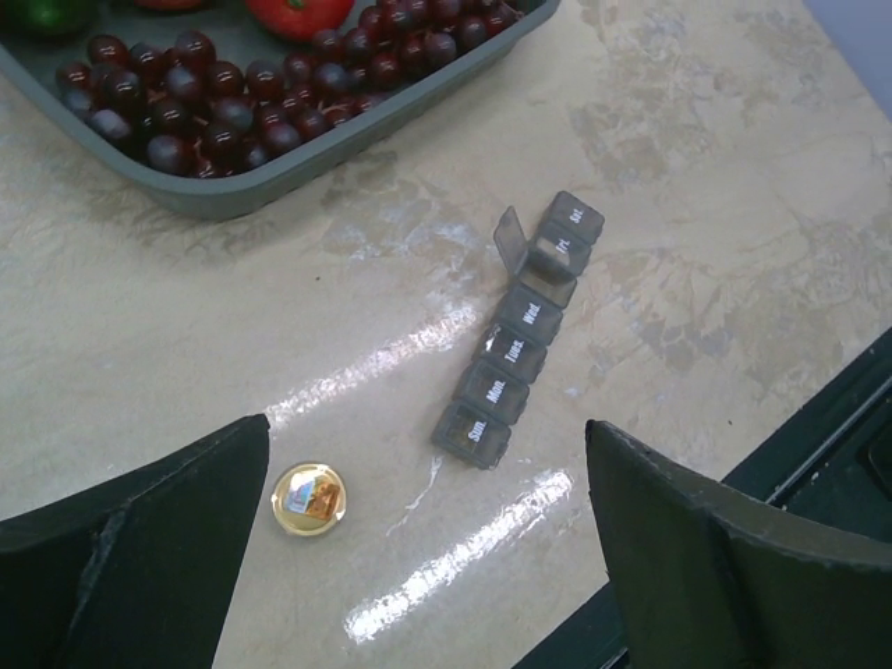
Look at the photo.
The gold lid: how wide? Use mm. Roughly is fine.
38 mm.

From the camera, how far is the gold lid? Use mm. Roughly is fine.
279 mm.

